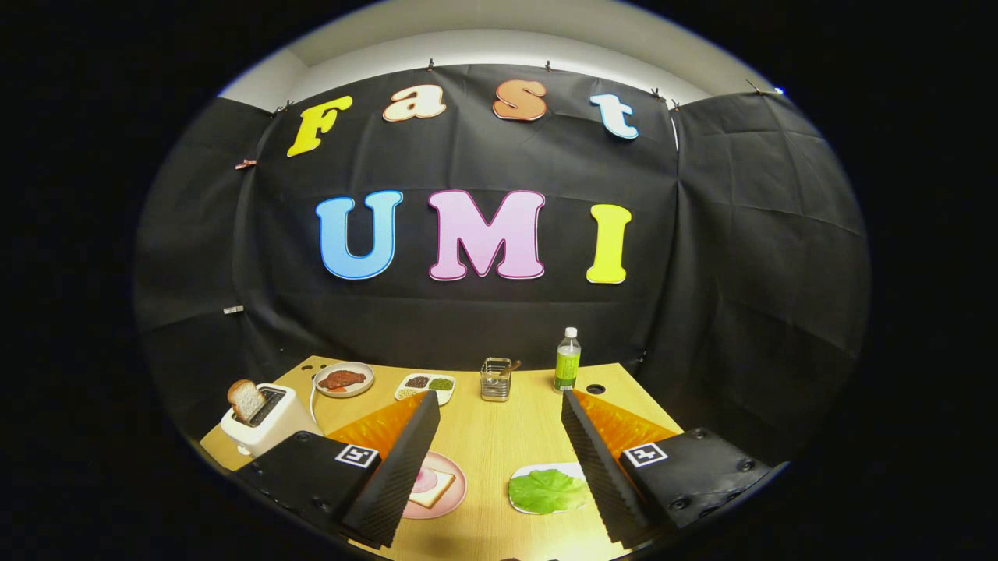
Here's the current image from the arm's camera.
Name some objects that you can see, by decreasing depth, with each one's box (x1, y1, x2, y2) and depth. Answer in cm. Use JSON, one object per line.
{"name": "colorful letter sign", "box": [586, 204, 632, 284], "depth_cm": 84.9}
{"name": "colorful letter sign", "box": [429, 190, 545, 281], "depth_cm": 76.8}
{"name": "colorful letter sign", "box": [315, 191, 403, 280], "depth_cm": 72.8}
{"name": "brown cooked meat", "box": [319, 370, 366, 390], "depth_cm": 60.5}
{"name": "green bottle", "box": [554, 327, 581, 391], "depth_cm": 60.5}
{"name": "metal wire basket", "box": [480, 357, 512, 401], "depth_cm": 60.3}

